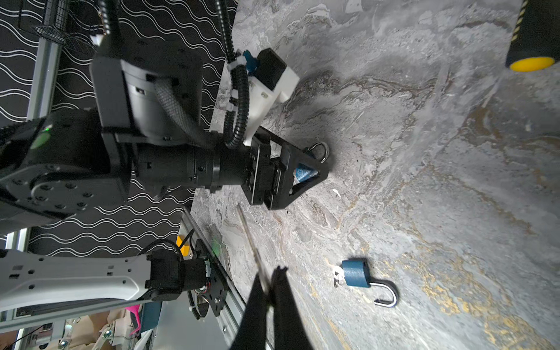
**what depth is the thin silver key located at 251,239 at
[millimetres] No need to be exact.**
371

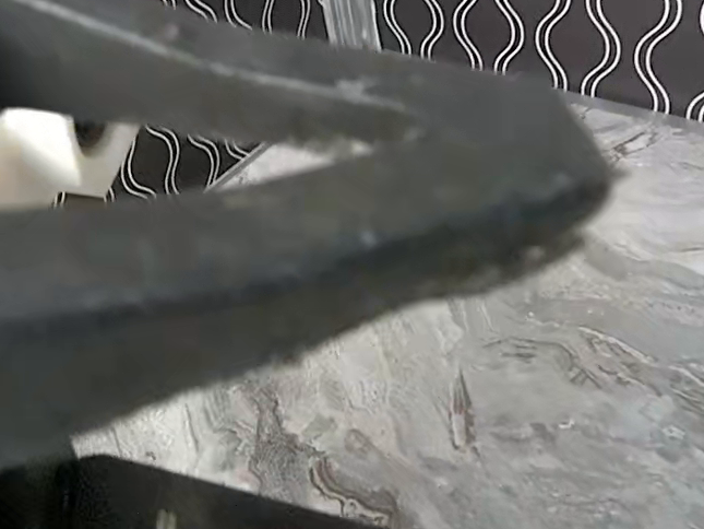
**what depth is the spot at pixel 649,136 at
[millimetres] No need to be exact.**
617

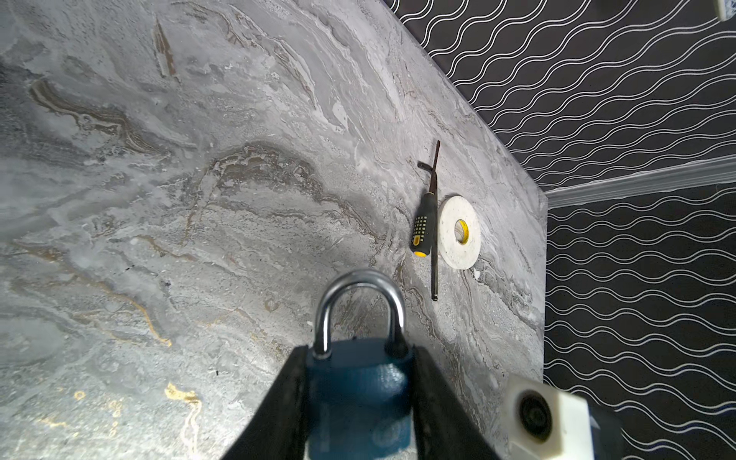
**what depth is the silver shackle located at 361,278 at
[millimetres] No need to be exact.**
85

